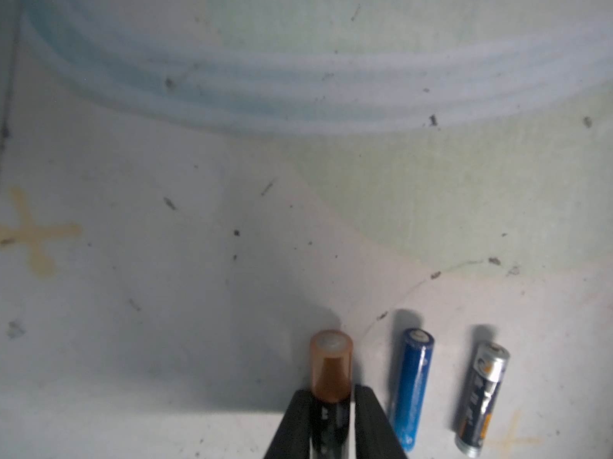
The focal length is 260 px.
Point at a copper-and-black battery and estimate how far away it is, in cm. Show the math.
Position in the image: (331, 369)
Edges: (312, 394), (351, 394)
Size in the image = 351 − 312 = 39 px
Physical size ≈ 1.3 cm
Distance from the camera = focal length × physical size / size in the image = 260 × 1.3 / 39 = 8.7 cm
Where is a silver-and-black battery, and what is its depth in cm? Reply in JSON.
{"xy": [482, 397], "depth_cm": 9.4}
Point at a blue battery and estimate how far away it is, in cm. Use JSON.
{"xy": [411, 389], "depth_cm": 8.8}
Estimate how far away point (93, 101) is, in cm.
6.6
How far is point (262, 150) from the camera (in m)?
0.073
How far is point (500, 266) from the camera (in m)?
0.090
